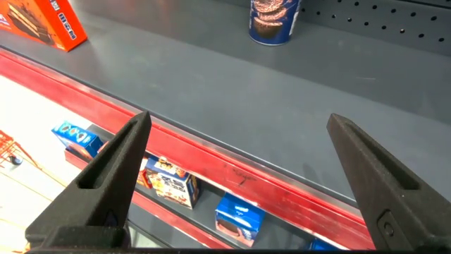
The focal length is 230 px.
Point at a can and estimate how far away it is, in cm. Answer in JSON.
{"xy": [275, 13], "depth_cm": 33.6}
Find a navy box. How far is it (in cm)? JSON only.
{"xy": [240, 217], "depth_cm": 48.6}
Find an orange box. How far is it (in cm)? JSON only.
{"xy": [41, 20], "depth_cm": 31.9}
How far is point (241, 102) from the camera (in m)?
0.303
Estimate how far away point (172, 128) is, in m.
0.274
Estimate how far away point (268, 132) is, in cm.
27.5
